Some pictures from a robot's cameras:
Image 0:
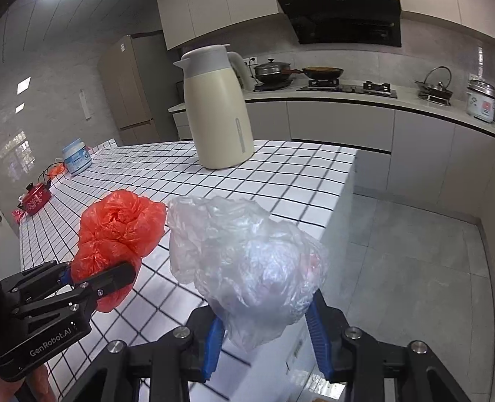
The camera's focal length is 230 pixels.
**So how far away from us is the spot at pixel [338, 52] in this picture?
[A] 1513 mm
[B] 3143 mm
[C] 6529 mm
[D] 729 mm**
A

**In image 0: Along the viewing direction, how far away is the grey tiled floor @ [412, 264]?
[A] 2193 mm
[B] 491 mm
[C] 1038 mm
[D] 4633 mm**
C

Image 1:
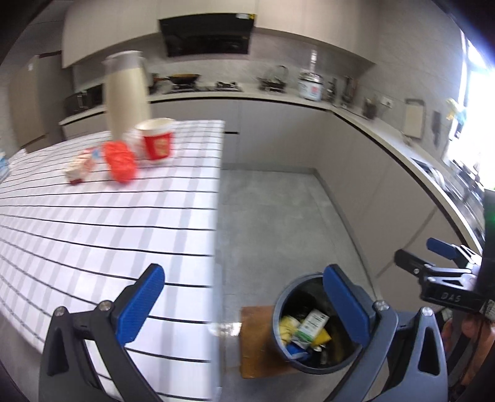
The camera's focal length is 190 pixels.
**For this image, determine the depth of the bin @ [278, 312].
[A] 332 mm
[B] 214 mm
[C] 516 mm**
A

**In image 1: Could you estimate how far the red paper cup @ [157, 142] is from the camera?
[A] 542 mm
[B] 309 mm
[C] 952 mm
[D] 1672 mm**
B

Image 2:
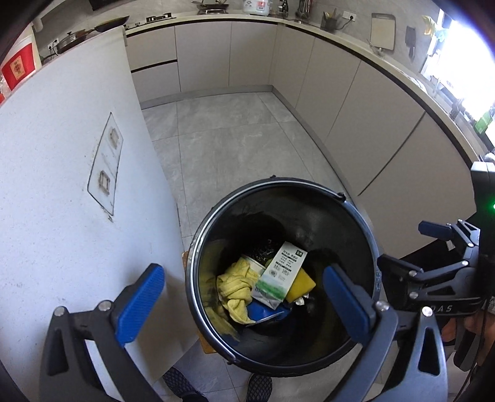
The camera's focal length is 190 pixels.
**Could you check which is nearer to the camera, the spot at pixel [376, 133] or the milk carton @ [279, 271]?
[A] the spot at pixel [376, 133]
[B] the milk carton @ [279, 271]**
B

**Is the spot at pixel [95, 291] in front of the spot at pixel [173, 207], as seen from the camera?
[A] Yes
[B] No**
A

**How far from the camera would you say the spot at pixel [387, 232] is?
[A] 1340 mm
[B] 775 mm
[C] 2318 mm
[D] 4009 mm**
B

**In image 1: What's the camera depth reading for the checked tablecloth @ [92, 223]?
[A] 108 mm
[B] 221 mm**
B

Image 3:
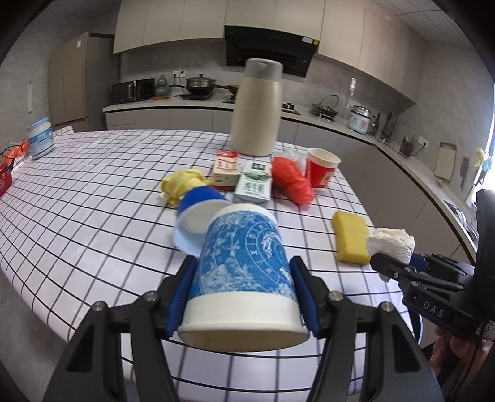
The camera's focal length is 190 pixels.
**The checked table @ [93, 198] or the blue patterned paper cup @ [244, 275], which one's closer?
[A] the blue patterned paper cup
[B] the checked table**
A

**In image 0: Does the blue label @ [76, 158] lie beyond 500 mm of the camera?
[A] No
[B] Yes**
B

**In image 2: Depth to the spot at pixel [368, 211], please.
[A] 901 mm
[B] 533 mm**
A

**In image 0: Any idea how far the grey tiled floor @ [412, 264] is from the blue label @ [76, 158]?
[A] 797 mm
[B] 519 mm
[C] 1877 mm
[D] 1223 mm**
C

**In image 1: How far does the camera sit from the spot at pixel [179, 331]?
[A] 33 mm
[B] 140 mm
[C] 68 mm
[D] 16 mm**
B

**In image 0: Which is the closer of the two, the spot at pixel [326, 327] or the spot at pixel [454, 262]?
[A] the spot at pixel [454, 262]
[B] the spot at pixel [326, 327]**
B

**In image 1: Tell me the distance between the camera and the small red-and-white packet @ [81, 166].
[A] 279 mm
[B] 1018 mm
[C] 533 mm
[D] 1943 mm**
A

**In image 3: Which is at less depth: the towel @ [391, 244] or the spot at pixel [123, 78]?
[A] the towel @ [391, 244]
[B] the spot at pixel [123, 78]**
A

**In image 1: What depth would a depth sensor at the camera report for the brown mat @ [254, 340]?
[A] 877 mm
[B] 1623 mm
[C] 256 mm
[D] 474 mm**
D

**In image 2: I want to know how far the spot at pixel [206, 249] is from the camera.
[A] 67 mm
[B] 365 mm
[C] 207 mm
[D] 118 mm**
C

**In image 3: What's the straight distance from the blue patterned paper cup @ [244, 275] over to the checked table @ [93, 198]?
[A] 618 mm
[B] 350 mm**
B

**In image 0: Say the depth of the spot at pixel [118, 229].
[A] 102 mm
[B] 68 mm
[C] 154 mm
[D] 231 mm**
C

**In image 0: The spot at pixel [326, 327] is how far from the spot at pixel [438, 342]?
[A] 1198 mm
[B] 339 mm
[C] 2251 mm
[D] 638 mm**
A

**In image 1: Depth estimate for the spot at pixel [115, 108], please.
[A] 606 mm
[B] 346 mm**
B

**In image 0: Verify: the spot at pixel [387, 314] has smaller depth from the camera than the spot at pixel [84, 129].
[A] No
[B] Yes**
B

